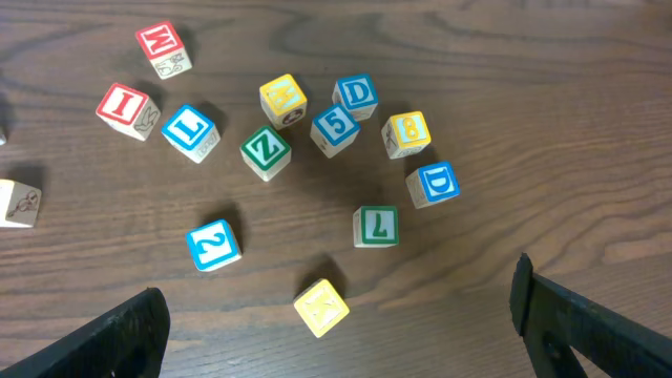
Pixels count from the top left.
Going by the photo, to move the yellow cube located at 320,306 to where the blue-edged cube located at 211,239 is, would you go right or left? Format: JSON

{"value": "left"}

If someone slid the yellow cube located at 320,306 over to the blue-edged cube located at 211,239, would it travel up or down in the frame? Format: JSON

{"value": "up"}

